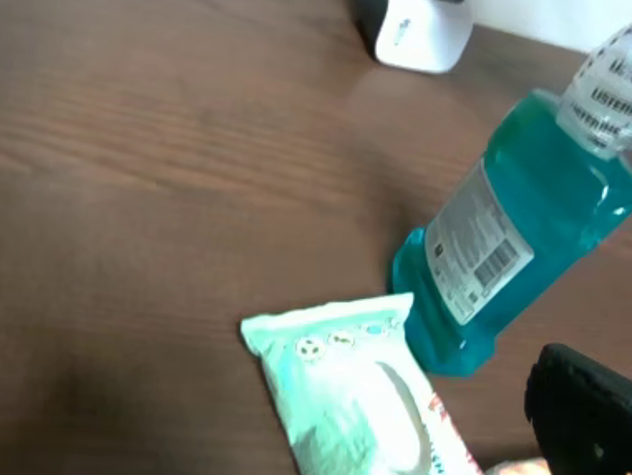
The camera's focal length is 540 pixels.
I want to know how far the packet @ <370, 432> is from the camera. Tell me briefly. Around 20.4 centimeters.
how far till the fingertips are even with the white barcode scanner
Tell me briefly. Around 40.7 centimeters to go.
What planar move lines the claw up with the white barcode scanner, no forward motion? Tell me briefly. 12.3 centimeters to the right and 1.0 centimeters up.
For the teal translucent plastic bottle @ <548, 193>, what's the left/right correction for the gripper? Tell me briefly. 11.1 centimeters to the right.
